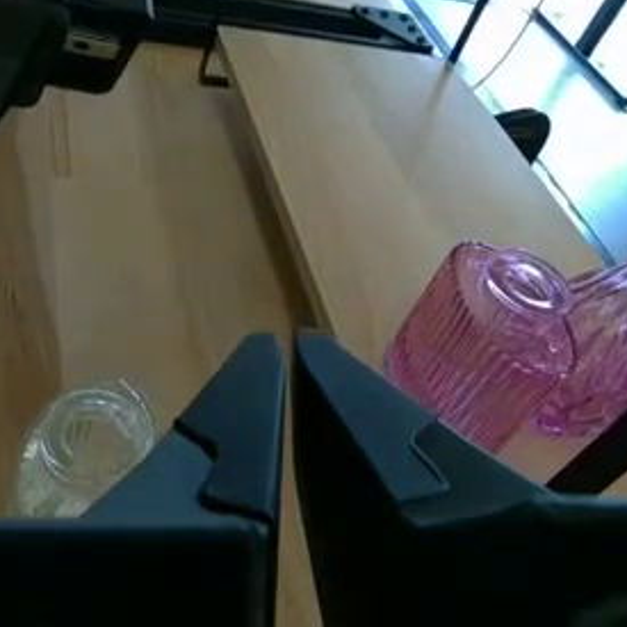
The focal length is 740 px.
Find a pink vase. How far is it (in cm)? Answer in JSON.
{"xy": [482, 349], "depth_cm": 26.9}
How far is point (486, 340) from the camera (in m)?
0.267
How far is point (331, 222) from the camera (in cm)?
40.1
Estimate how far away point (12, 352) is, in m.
0.341
